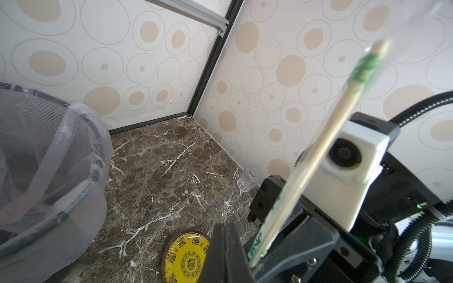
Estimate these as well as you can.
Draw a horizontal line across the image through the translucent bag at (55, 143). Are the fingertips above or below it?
Below
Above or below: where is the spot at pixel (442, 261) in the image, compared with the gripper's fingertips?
Below
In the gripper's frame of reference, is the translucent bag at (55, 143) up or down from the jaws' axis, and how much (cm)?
Down: 2.4 cm
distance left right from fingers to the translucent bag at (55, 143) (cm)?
Left: 26.0 cm
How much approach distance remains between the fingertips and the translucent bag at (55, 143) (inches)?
6.1 in
